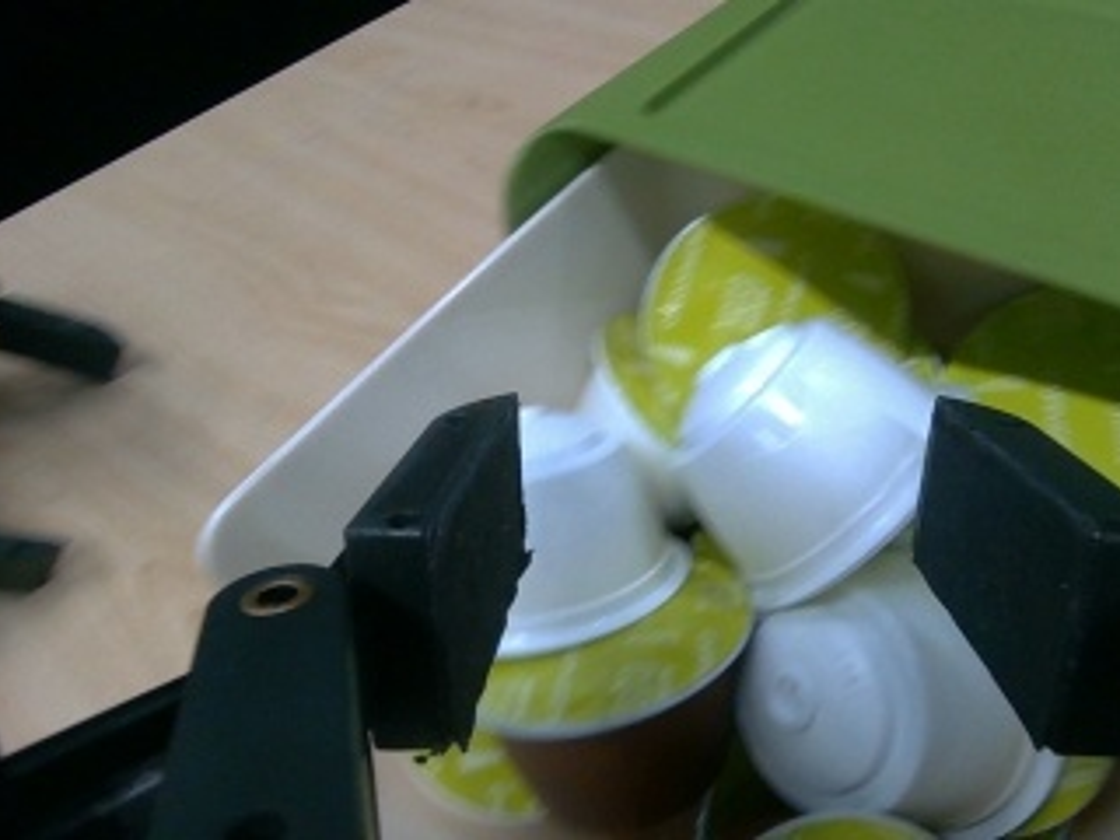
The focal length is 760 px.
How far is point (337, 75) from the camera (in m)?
0.459
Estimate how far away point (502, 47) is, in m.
0.467
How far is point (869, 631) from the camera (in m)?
0.112
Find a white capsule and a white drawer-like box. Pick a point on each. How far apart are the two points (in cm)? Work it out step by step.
White capsule: at (806, 442), depth ≈ 11.6 cm
White drawer-like box: at (414, 362), depth ≈ 13.5 cm
Gap in the image plane ≈ 6.7 cm
Depth gap = 13.5 − 11.6 = 1.9 cm
Straight-line distance = √(gap in the image plane² + depth gap²) = √(6.7² + 1.9²) = 7.0 cm
